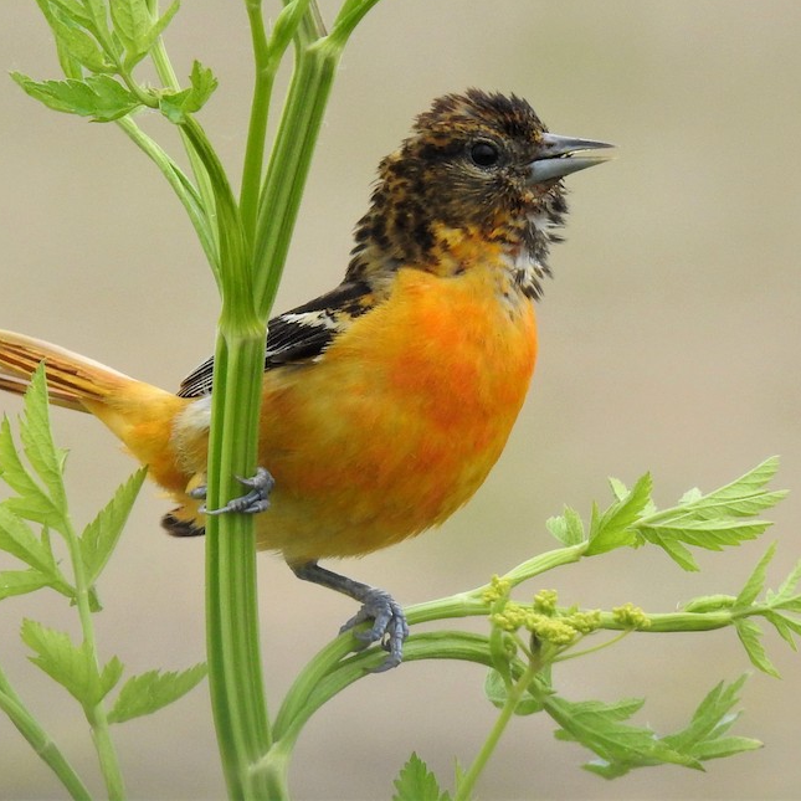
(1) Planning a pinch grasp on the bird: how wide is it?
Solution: 5.6 cm
